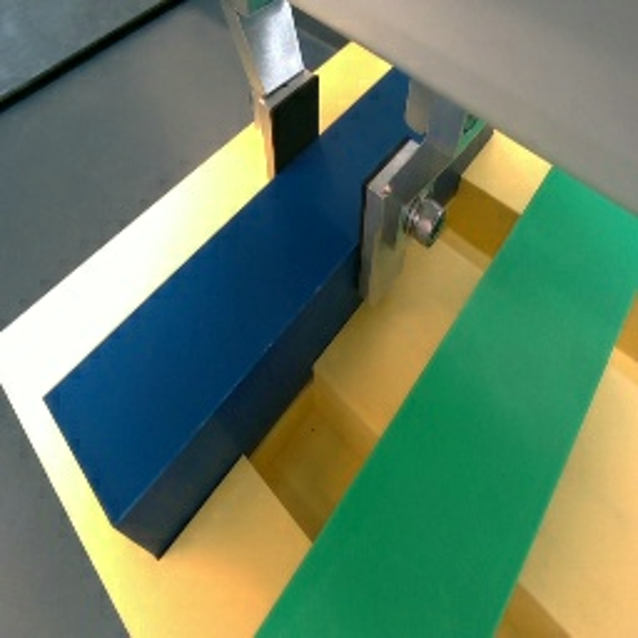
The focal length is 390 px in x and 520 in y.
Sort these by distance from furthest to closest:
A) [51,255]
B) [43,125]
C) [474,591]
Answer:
[43,125] > [51,255] > [474,591]

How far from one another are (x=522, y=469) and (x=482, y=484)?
10mm

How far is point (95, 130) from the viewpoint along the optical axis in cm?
29.5

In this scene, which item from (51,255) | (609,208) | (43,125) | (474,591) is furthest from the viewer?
(43,125)

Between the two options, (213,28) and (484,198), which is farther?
(213,28)

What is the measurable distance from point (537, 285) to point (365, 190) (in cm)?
5.7

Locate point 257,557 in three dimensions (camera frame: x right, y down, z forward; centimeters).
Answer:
(-1.6, 5.2, 11.2)

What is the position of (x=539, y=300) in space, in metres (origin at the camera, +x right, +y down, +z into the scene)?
(0.068, -0.004, 0.115)

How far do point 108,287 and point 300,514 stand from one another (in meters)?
0.102

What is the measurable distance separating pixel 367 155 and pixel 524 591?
0.114m

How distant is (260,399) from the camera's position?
0.387ft

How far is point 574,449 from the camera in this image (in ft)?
0.407

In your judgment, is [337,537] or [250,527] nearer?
[337,537]

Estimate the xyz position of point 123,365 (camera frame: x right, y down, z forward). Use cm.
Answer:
(-5.2, 1.0, 10.7)

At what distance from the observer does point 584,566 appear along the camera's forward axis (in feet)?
0.358

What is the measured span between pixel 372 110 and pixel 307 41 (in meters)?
0.230

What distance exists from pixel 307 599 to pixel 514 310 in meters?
0.082

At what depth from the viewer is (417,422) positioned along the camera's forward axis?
99 millimetres

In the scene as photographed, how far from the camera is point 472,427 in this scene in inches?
3.86

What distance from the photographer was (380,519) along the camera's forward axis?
0.089 metres

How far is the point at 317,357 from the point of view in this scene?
5.46 inches

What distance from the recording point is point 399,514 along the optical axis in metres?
0.089

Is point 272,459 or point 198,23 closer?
point 272,459
